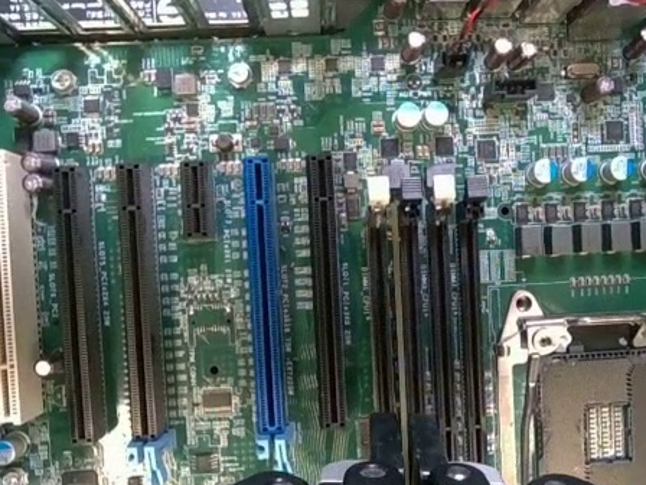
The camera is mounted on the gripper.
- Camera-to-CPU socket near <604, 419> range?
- Roughly 19.1 cm.
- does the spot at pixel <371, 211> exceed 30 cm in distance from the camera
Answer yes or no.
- no
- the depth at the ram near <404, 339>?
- The depth is 19.1 cm.
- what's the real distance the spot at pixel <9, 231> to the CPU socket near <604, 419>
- approx 20.9 cm
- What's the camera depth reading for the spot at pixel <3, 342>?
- 18.3 cm, roughly.
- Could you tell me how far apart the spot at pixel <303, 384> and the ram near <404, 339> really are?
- Roughly 3.8 cm in a straight line.
